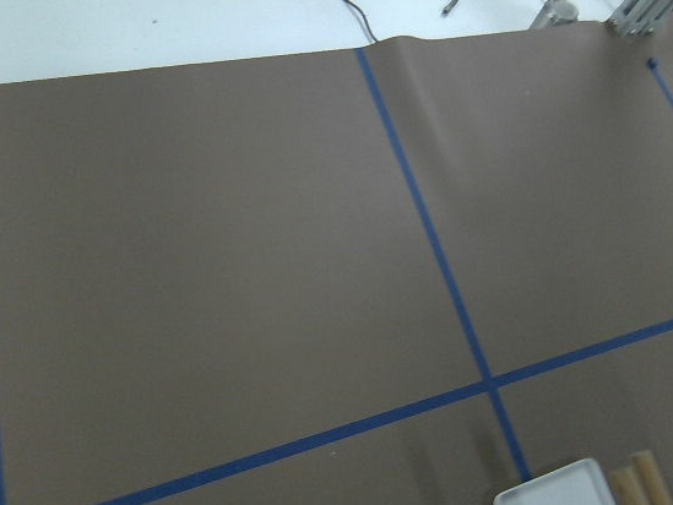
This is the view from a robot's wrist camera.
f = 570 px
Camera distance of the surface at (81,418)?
439 millimetres
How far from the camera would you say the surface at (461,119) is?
650 millimetres
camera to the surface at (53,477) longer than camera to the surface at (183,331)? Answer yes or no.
No
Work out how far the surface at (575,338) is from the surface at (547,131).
253 millimetres
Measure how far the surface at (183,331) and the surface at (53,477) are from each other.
143 millimetres
